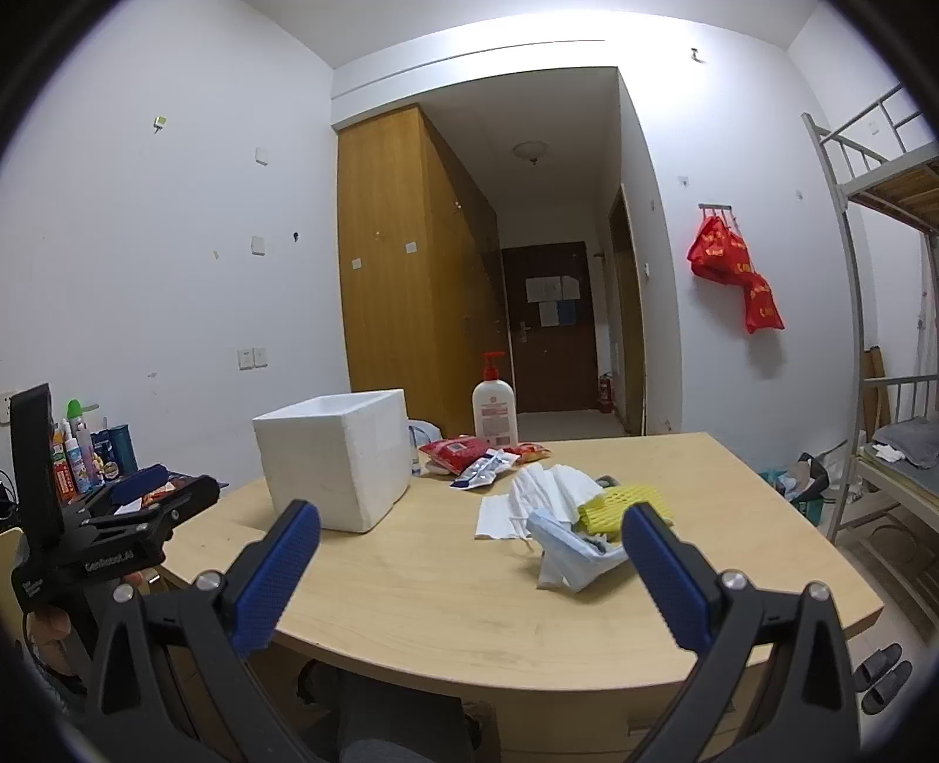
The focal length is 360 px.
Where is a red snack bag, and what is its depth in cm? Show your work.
Location: (451, 454)
Opposite edges: (431, 460), (486, 451)
Size in pixels = sqrt((486 - 431)**2 + (460 - 451)**2) = 56 px
Physical size ~ 10.1 cm
Distance from the camera = focal length * physical size / size in pixels = 360 * 10.1 / 56 = 64.9 cm
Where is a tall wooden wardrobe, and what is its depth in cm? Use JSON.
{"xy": [418, 234], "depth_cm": 185.7}
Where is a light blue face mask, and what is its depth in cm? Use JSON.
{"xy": [572, 560], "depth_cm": 28.2}
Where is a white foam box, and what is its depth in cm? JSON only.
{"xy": [334, 451], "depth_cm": 41.6}
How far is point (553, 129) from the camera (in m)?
2.130
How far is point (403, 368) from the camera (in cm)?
202.4
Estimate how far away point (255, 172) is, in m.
1.259
